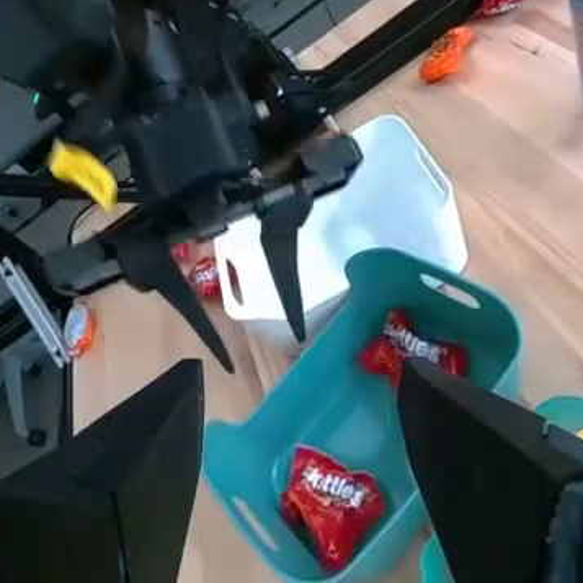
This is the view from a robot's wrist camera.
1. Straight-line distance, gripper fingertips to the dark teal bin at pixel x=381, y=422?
Looks like 11.9 inches.
